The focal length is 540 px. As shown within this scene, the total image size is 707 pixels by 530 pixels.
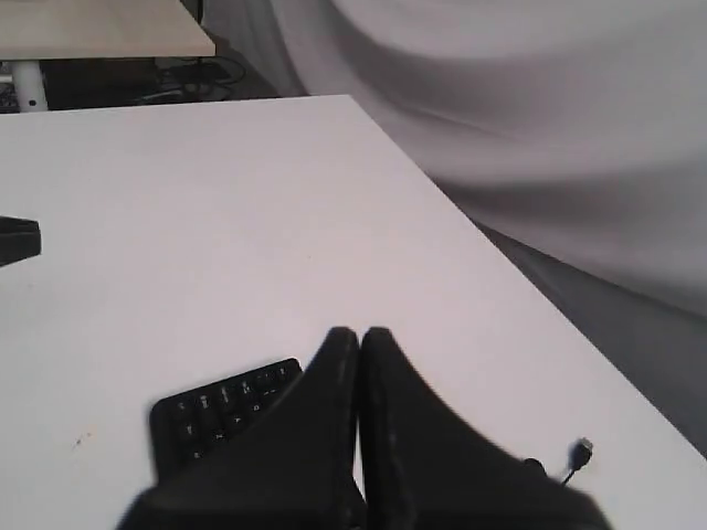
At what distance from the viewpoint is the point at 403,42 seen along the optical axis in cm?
109.5

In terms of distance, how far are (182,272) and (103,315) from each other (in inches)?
3.93

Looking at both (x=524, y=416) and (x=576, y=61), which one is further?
(x=576, y=61)

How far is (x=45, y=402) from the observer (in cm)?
49.3

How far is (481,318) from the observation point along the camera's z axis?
66.9 cm

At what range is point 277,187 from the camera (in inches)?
31.83

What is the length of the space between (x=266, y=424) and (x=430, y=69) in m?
1.050

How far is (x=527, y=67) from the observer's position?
0.865m

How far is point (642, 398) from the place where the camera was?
0.615m

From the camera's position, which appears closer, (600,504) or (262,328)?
(600,504)

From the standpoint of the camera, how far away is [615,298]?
0.859 m

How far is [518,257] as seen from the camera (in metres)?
1.012

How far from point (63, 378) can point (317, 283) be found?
0.934 ft

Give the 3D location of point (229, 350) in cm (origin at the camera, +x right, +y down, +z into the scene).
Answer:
(-12.9, 11.2, 57.0)

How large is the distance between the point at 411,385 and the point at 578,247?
0.860 metres

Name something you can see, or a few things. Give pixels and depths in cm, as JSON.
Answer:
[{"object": "keyboard", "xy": [215, 410], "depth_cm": 49.7}, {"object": "wooden table", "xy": [99, 28], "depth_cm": 127.8}]

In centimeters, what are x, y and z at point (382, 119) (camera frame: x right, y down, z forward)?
(6.9, -28.5, 125.5)

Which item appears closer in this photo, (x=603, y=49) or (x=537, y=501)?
(x=537, y=501)
